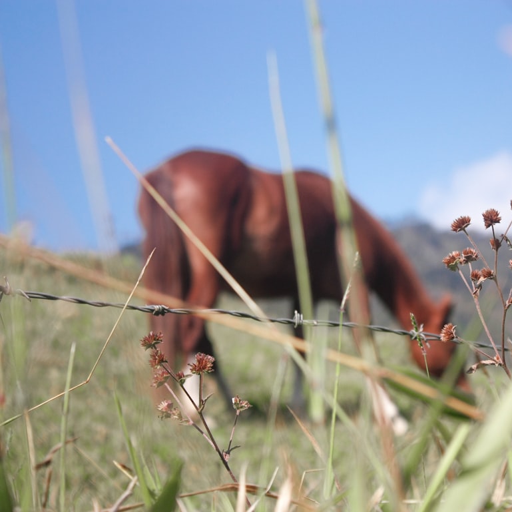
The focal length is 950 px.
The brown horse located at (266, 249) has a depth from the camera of 482.1 centimeters.
